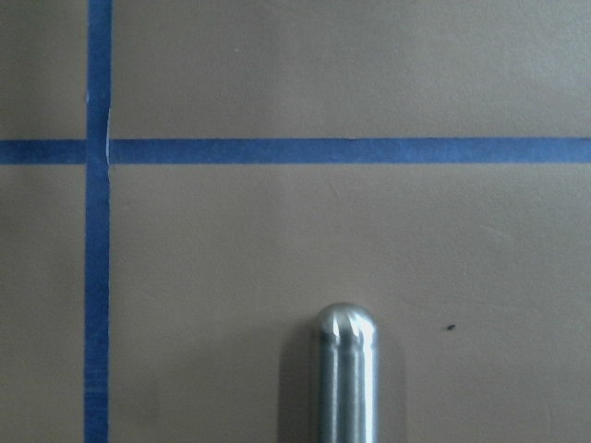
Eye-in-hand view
From the viewpoint of this photo, the spot at (535, 51) is 16.3 centimeters away.
The estimated distance from the spot at (535, 51) to the spot at (223, 28) is 12.0 centimeters.
The distance of the spot at (23, 173) from the spot at (483, 380) is about 19.6 centimeters.
The distance between the camera and the spot at (465, 330) comes out to 16.3 centimeters.
The spot at (483, 380) has a depth from the camera of 16.2 centimeters.
